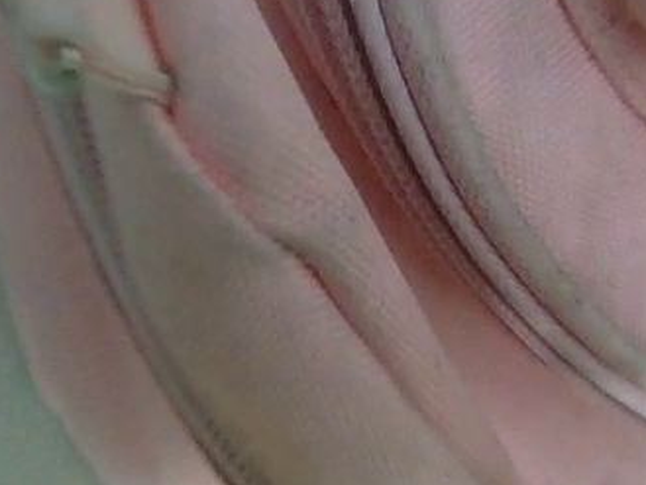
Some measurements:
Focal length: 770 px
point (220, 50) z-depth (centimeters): 11.2
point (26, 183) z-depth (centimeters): 13.0
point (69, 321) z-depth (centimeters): 13.2
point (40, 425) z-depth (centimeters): 13.2
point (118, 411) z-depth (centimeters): 13.4
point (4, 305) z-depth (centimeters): 13.1
